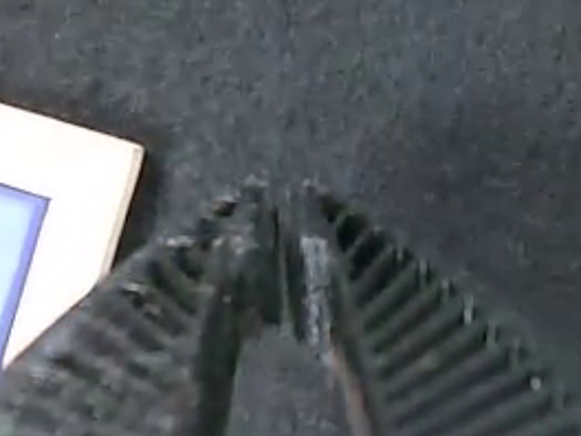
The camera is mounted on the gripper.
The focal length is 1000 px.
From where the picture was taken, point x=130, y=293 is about 4.3 inches away.
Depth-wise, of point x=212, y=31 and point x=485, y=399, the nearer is point x=485, y=399.
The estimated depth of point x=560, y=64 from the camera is 6.1 inches.
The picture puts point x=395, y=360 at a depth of 4.0 inches.
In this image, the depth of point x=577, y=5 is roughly 6.1 inches.
